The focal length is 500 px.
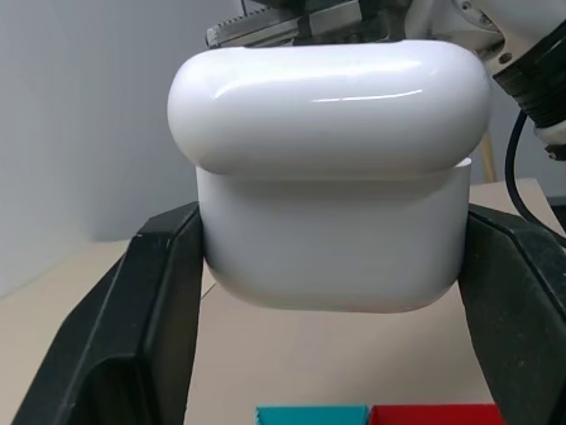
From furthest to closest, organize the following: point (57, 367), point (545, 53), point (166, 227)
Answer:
point (545, 53) > point (166, 227) > point (57, 367)

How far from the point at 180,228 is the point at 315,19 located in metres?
0.092

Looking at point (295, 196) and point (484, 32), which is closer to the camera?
point (295, 196)

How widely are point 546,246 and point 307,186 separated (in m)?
0.038

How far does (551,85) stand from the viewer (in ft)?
0.846

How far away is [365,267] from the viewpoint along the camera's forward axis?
9.0cm

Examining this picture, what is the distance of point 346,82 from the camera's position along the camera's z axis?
7.1 cm

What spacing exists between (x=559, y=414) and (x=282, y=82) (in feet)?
0.188

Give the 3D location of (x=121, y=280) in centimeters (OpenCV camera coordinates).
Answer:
(-2.3, 0.9, 7.0)

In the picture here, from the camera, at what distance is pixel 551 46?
247 mm

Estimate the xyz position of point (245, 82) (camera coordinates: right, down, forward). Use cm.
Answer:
(-0.5, -1.9, 7.2)

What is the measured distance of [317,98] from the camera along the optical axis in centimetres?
7.1

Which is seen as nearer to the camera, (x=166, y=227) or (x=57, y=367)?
(x=57, y=367)

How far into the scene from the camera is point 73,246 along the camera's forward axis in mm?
869

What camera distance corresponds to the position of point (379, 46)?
2.95 inches

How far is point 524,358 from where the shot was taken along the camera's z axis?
0.229 feet

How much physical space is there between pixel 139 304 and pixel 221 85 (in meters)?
0.033
